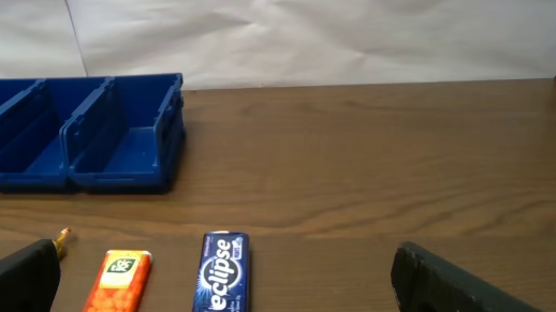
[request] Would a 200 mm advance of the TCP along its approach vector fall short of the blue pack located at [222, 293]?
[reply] No
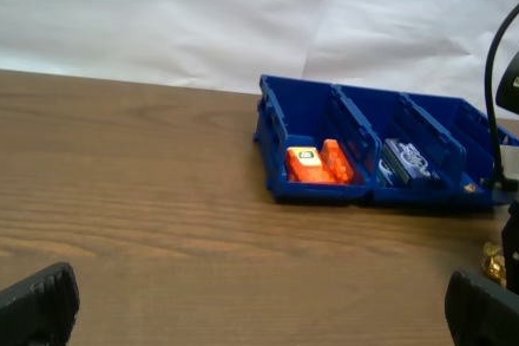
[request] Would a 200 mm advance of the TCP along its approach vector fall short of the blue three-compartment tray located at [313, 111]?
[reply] Yes
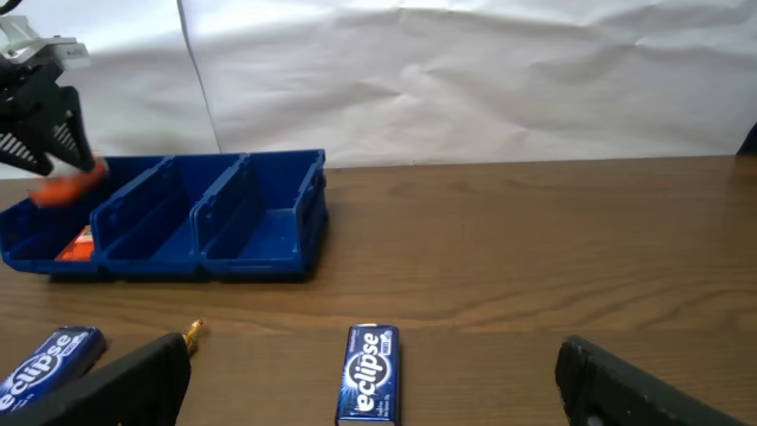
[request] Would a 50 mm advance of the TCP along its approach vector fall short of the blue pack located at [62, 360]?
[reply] Yes
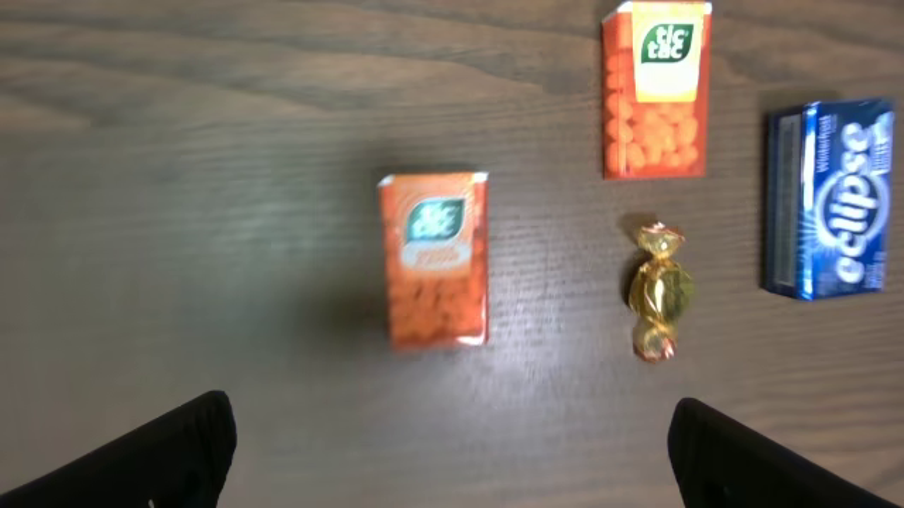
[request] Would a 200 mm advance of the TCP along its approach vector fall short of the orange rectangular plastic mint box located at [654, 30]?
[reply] No
